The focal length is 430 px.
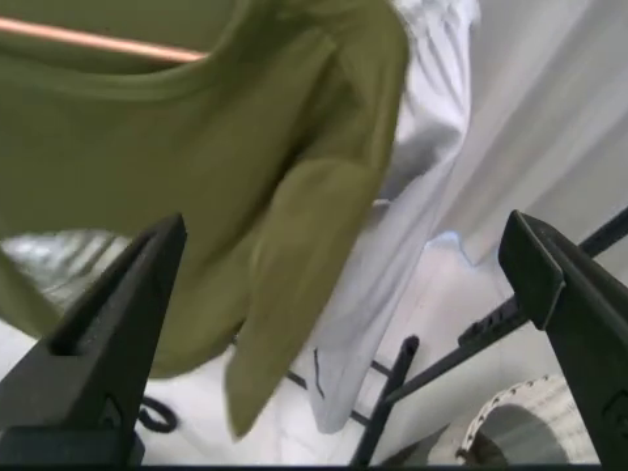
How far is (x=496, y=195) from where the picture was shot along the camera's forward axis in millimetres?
1199

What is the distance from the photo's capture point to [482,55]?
945mm

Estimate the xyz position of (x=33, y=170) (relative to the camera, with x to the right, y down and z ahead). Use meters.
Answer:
(-0.158, -0.037, 0.235)

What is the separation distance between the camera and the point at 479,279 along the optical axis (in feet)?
4.503

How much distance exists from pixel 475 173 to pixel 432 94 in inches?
38.76

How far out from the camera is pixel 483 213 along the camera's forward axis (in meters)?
1.271

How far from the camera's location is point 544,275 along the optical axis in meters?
0.113

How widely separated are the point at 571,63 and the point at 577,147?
0.676ft

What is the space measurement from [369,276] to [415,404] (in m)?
0.834

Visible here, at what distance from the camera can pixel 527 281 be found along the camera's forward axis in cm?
12.4

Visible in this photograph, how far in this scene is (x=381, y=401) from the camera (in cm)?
108.0

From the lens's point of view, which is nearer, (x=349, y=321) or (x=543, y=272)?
(x=543, y=272)

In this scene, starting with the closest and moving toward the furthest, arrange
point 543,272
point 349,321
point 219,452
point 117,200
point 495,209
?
point 543,272, point 117,200, point 349,321, point 219,452, point 495,209

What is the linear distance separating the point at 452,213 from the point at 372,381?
0.580 m

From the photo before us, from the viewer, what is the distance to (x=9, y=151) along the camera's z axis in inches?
8.86

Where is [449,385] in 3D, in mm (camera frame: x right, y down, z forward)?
(370, 408, 1155)

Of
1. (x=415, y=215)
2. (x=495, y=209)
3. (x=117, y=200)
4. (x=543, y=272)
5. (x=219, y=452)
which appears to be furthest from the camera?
(x=495, y=209)

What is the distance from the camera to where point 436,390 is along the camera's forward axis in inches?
44.84

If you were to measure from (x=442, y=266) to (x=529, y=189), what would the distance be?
1.213 feet

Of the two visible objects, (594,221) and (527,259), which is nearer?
(527,259)

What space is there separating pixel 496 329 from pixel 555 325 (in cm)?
57.0

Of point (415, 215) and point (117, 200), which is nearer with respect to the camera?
point (117, 200)

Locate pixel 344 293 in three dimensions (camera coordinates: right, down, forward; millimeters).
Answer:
(31, 58, 428)
